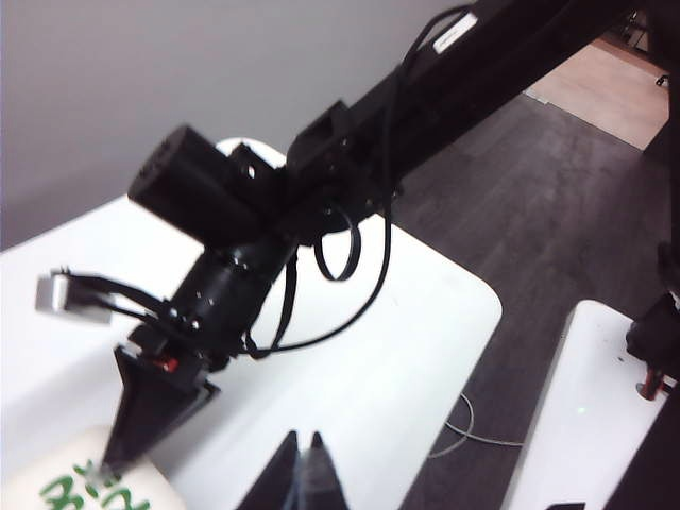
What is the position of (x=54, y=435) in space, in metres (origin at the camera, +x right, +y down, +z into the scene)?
(-0.227, 0.138, 0.372)

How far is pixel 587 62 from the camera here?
12.242 feet

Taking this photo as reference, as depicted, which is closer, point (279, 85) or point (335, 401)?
point (335, 401)

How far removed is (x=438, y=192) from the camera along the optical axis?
2.034 m

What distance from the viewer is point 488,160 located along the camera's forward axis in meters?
2.369

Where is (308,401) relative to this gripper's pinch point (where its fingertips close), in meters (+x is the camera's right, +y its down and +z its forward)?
(-0.028, 0.097, 0.356)

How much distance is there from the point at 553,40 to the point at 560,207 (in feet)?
7.077

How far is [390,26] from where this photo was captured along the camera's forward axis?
1.507 metres

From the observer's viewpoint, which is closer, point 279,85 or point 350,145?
point 350,145

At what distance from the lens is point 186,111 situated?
103.3 cm

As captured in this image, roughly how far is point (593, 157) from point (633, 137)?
1.392 feet

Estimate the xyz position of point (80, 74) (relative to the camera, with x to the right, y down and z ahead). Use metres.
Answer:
(-0.438, -0.296, 0.789)

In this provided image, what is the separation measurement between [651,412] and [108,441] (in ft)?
1.498

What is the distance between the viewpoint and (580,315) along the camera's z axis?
0.527 metres

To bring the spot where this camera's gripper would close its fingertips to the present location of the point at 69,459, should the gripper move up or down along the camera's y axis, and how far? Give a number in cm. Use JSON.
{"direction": "down", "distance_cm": 9.3}

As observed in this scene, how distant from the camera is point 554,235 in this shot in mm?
2032

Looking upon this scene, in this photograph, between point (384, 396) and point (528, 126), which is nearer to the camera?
point (384, 396)

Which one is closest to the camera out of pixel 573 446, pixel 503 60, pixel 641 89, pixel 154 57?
pixel 503 60

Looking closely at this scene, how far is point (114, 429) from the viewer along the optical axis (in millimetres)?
305

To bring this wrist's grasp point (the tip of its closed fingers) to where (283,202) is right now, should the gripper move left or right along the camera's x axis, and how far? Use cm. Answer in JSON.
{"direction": "left", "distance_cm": 3.5}

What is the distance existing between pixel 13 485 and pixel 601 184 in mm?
2736

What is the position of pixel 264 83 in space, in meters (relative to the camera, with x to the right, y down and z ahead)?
(-0.208, -0.423, 1.181)

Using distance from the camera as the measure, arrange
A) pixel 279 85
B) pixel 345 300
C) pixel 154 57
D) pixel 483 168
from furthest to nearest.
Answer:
pixel 483 168 > pixel 279 85 > pixel 154 57 > pixel 345 300

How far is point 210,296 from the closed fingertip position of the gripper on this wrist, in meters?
0.236

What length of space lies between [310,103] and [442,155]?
1047 millimetres

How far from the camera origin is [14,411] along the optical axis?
0.376 m

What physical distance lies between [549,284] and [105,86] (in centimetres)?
154.8
